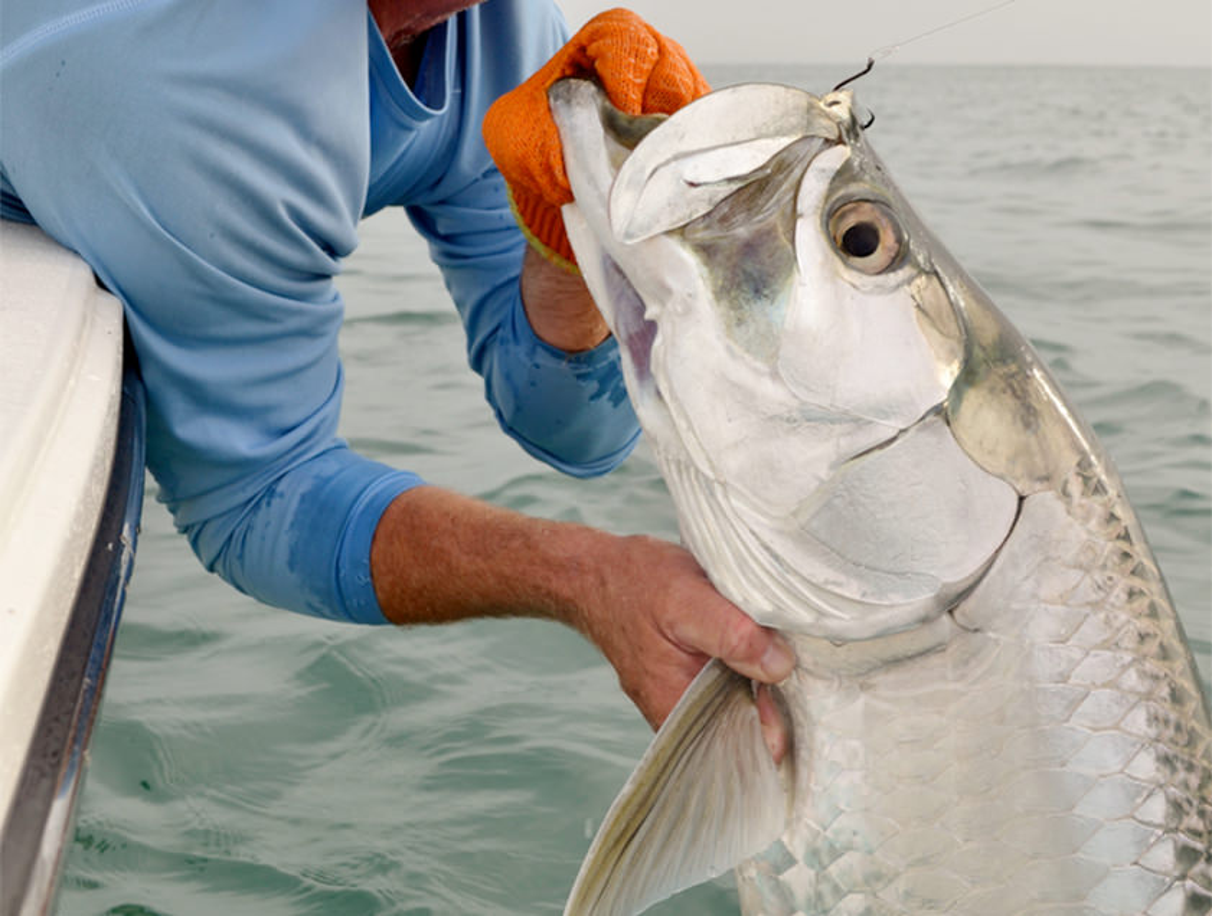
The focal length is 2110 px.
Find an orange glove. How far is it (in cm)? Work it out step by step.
Pixel: (533, 126)
Edge pixels: (510, 203), (652, 28)
Span in the image = √((652 - 510)² + (203 - 28)²) = 225 px
Physical span ≈ 12.5 cm
Distance = focal length × physical span / span in the image = 2110 × 12.5 / 225 = 117.2 cm
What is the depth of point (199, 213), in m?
1.33
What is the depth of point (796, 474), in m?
1.06
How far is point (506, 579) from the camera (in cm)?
137.9
